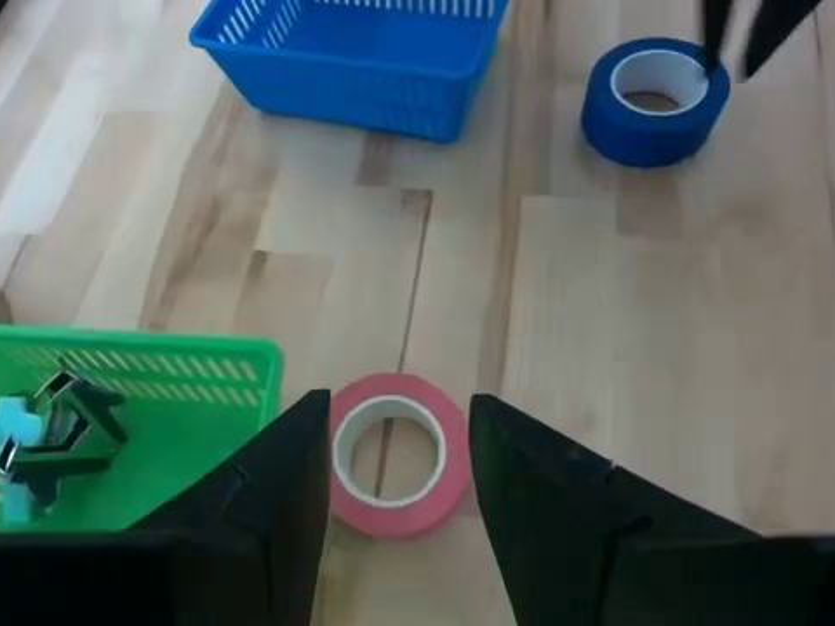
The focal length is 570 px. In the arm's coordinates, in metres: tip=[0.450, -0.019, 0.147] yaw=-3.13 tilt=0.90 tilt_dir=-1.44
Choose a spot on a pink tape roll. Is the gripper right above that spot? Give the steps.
Pink tape roll: at (385, 397)
Where the gripper would land: (423, 525)
Offset right in the image ≈ -0.011 m
Offset up in the image ≈ 0.048 m
Image right, in the arm's axes = (cos(yaw), sin(yaw)) = (cos(-3.13), sin(-3.13)) = (-1.000, -0.012)
Image up, in the arm's axes = (-sin(yaw), cos(yaw)) = (0.012, -1.000)
Move = offset right · image right + offset up · image up = -0.011 · (-1.000, -0.012) + 0.048 · (0.012, -1.000) = (0.012, -0.048) m
Target = tip + move = (0.450, -0.019) + (0.012, -0.048) = (0.462, -0.067) m
Length of the move = √(0.012² + (-0.048)²) = 0.049 m
Lined up (within 0.02 m)? 0.049 ≥ 0.02, so no
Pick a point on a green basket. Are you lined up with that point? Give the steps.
Green basket: at (199, 383)
Where the gripper would land: (423, 525)
Offset right in the image ≈ -0.089 m
Offset up in the image ≈ 0.058 m
Image right, in the arm's axes = (cos(yaw), sin(yaw)) = (cos(-3.13), sin(-3.13)) = (-1.000, -0.012)
Image up, in the arm's axes = (-sin(yaw), cos(yaw)) = (0.012, -1.000)
Move = offset right · image right + offset up · image up = -0.089 · (-1.000, -0.012) + 0.058 · (0.012, -1.000) = (0.090, -0.057) m
Target = tip + move = (0.450, -0.019) + (0.090, -0.057) = (0.540, -0.076) m
Length of the move = √(0.090² + (-0.057)²) = 0.107 m
Lined up (within 0.02 m)? 0.107 ≥ 0.02, so no
